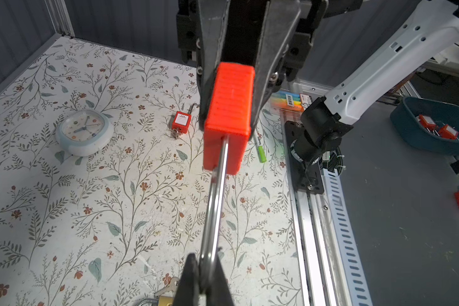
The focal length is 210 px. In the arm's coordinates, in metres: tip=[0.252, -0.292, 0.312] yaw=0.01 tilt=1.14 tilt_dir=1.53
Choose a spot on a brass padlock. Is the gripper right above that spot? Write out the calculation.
Brass padlock: pixel (163, 303)
Spot straight below the gripper: (198, 266)
Error right in the image ≈ -0.020 m
Error up in the image ≈ 0.004 m
Image right, in the arm's axes = (cos(yaw), sin(yaw)) = (cos(0.01), sin(0.01)) = (1.000, 0.010)
Image up, in the arm's axes = (-sin(yaw), cos(yaw)) = (-0.010, 1.000)
Move = error right * image right + error up * image up = -0.020 * (1.000, 0.010) + 0.004 * (-0.010, 1.000) = (-0.020, 0.004) m
New position = tip + move = (0.252, -0.292) + (-0.020, 0.004) = (0.232, -0.288) m
Length of the move = sqrt((-0.020)^2 + 0.004^2) = 0.02040 m
Lined up (within 0.02 m)? 0.02040 >= 0.02, so no
